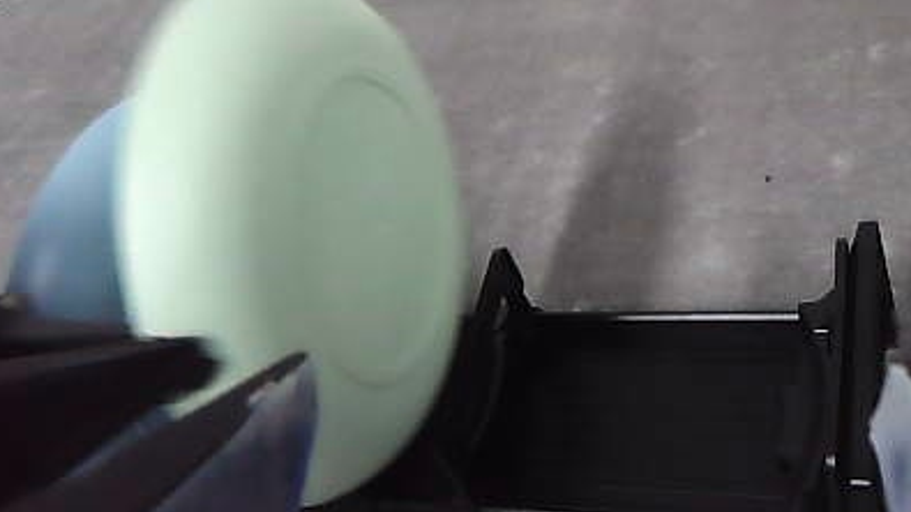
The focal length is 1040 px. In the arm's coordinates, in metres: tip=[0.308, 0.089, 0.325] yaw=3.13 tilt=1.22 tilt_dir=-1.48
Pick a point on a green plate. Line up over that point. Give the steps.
Green plate: pixel (287, 206)
Where the gripper would land: below the picture
Offset right in the picture ≈ -0.129 m
Offset up in the picture ≈ 0.163 m
Picture right, in the arm's axes = (cos(yaw), sin(yaw)) = (cos(3.13), sin(3.13)) = (-1.000, 0.012)
Picture up, in the arm's axes = (-sin(yaw), cos(yaw)) = (-0.012, -1.000)
Move = offset right × picture right + offset up × picture up = -0.129 × (-1.000, 0.012) + 0.163 × (-0.012, -1.000) = (0.127, -0.165) m
Goal = tip + move = (0.308, 0.089) + (0.127, -0.165) = (0.435, -0.076) m
Distance to move = √(0.127² + (-0.165)²) = 0.208 m
Lined up before moving (within 0.02 m)? 0.208 ≥ 0.02, so no
